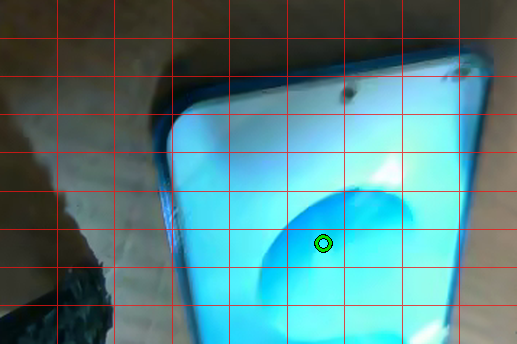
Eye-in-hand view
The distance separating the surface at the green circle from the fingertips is 1.7 cm.
